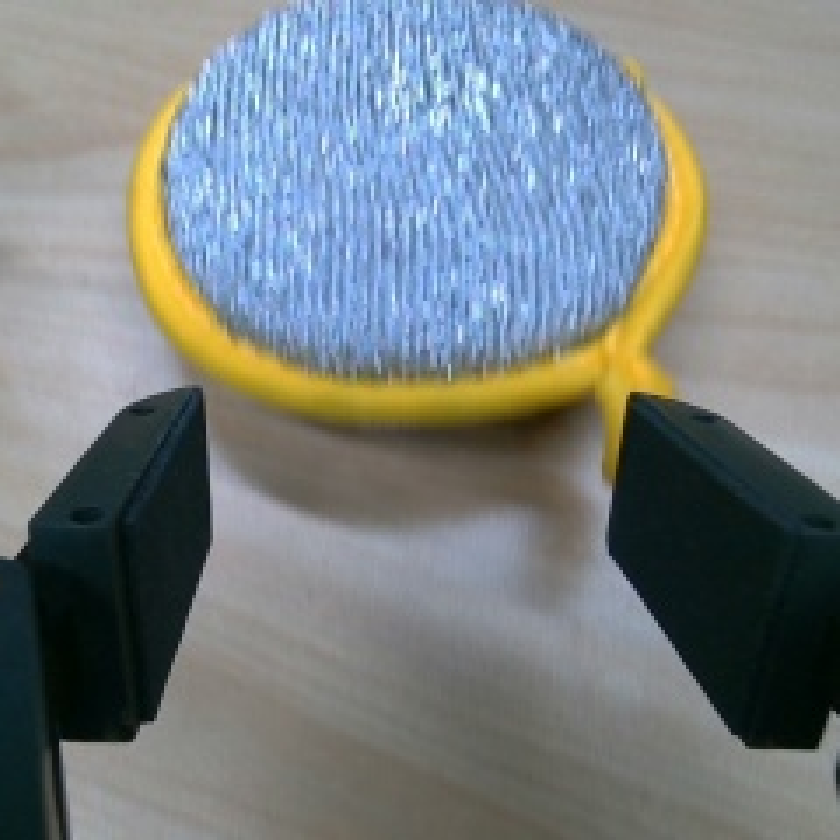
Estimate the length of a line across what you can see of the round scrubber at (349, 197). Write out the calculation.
Real span ≈ 11.2 cm
Edge pixels: (142, 157), (691, 263)
Span in pixels = √((691 − 142)² + (263 − 157)²) = 559 px
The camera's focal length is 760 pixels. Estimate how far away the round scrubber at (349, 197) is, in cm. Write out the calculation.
Depth = focal length × real span / span in pixels = 760 × 11.2 / 559 = 15.2 cm
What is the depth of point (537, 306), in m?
0.133
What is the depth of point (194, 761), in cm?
13.2
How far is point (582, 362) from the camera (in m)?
0.132
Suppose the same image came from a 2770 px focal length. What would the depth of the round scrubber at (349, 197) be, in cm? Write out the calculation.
Depth = focal length × real span / span in pixels = 2770 × 11.2 / 559 = 55.5 cm
